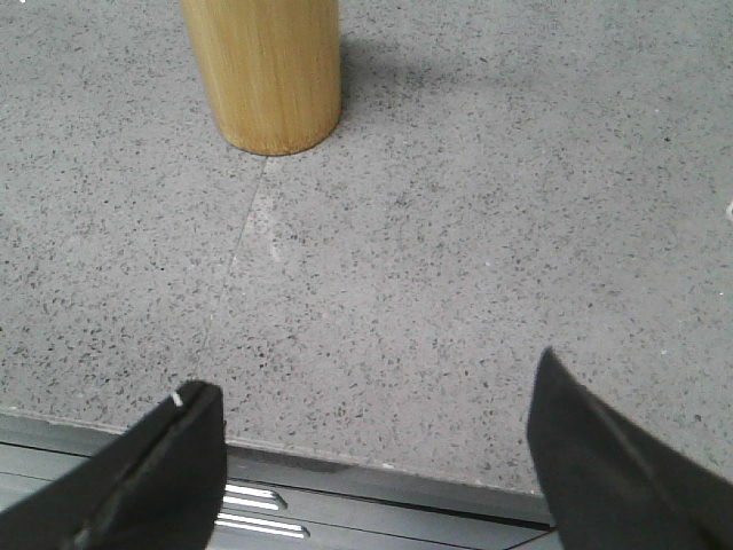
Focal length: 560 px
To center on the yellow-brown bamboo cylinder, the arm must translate left.
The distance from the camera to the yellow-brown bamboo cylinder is 27.7 centimeters.
